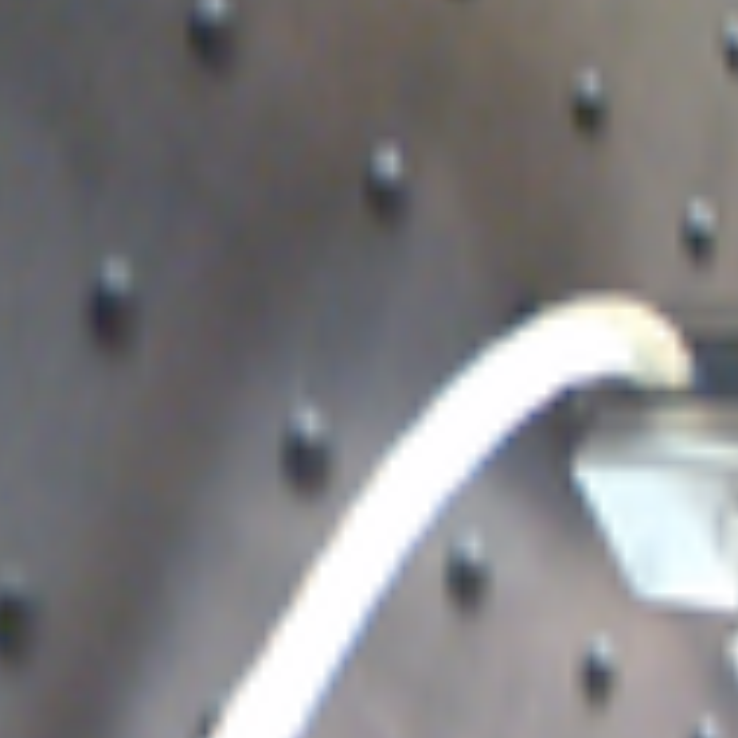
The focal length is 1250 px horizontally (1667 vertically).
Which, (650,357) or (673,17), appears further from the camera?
(673,17)

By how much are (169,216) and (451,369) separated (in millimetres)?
37

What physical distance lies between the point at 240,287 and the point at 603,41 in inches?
2.40

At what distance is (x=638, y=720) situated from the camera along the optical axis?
15.8cm

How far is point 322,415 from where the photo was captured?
13.1 cm

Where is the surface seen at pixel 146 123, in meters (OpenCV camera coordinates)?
(-0.022, -0.018, 0.120)

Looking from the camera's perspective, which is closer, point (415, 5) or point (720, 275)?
point (415, 5)

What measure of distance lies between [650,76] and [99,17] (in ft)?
0.26

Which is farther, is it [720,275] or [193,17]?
[720,275]

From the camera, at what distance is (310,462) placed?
0.13m

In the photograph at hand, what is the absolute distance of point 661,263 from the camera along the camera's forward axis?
16.4cm

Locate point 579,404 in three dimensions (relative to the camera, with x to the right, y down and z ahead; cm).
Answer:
(2.6, 0.3, 15.1)

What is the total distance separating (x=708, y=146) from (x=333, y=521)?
75 millimetres

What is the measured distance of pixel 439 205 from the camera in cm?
14.1

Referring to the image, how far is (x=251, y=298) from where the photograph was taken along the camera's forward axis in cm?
12.6

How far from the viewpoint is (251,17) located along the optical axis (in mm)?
128

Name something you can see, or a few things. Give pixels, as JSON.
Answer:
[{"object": "cable", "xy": [380, 579]}]

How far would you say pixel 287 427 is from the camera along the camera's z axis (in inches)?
5.06
